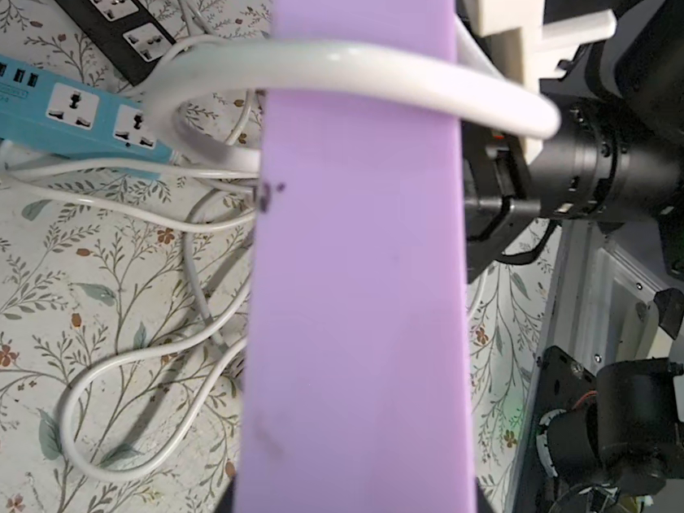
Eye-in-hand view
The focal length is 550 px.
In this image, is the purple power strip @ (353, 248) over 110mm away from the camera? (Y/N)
N
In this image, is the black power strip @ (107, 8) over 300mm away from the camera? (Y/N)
Y
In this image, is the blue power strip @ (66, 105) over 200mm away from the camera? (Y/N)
Y
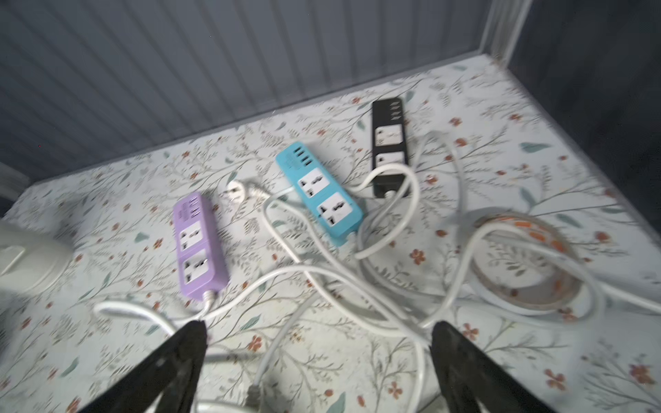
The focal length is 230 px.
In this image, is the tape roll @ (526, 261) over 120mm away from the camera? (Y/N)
Y
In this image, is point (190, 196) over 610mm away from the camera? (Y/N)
N
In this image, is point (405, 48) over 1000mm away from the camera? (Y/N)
N
